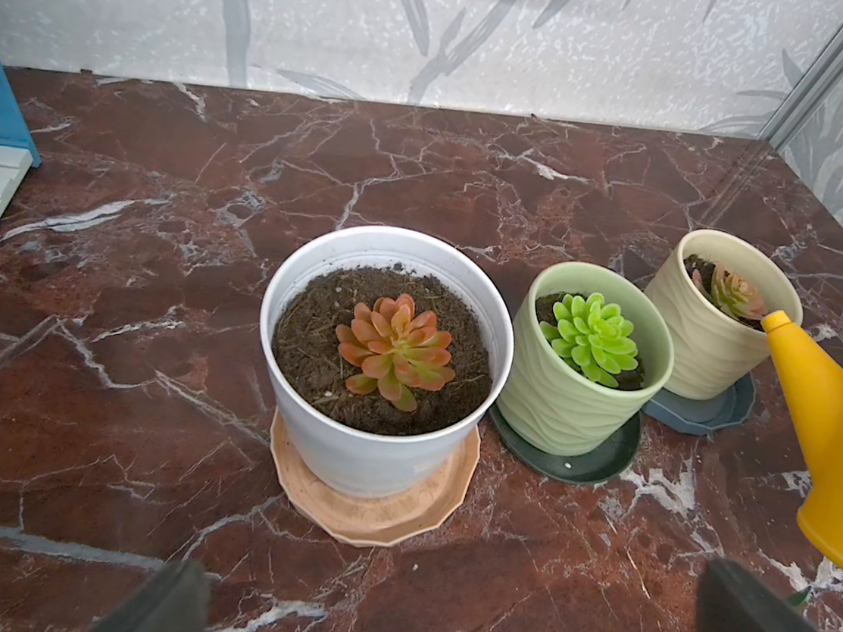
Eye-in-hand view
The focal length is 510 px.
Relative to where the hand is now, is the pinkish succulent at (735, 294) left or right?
To reach the pinkish succulent at (735, 294), the hand has to go right.

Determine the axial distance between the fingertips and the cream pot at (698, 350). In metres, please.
Only counting the approach direction, the cream pot at (698, 350) is forward of the fingertip plane by 0.267 m.

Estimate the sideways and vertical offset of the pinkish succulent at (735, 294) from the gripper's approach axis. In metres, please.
The alignment correction needed for the pinkish succulent at (735, 294) in the tool frame is 0.225 m right and 0.088 m down.

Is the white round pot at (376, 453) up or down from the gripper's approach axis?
In the gripper's own frame, pointing straight at the white round pot at (376, 453) requires the gripper to move down.

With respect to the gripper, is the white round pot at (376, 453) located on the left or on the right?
To grasp the white round pot at (376, 453), the jaws have to slide left.

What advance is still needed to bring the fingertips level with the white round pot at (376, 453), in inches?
In the pointing direction, the distance still to close between the jaws and the white round pot at (376, 453) is 4.4 in.

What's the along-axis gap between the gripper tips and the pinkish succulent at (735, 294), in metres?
The remaining forward travel before the fingers are even with the pinkish succulent at (735, 294) is 0.292 m.

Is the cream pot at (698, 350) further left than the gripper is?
Nope.

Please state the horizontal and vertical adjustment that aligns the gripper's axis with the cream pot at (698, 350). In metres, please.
The sideways and vertical offset from the gripper's axis to the cream pot at (698, 350) is 0.192 m right and 0.120 m down.

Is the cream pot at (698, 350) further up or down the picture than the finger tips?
In the picture, the cream pot at (698, 350) appears further up.

